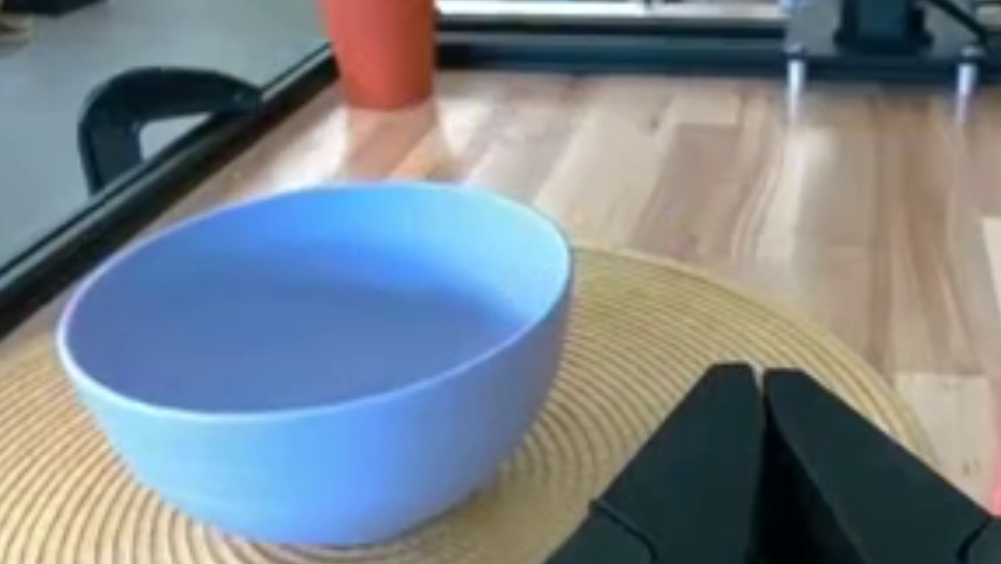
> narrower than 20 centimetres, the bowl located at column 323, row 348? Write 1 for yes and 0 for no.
1
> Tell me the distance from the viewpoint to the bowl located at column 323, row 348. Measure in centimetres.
about 39.8 centimetres
